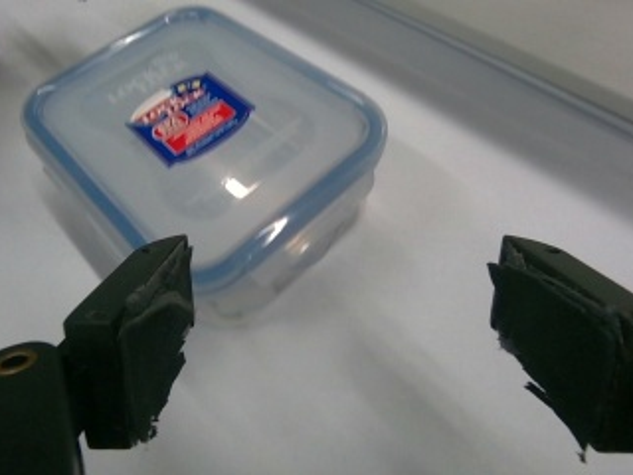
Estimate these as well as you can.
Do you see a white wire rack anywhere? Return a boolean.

False

Find the container. Give the pixel, then the depth in inches.

(204, 149), 5 inches

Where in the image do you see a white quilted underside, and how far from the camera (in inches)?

I'd need a view that shows the white quilted underside, and this one doesn't.

Please determine how far apart pixel (394, 46) and pixel (271, 351) are. A rough figure will do.

7 inches.

How far from the camera would you say pixel (4, 311) is? A rough figure will do.

7 inches.

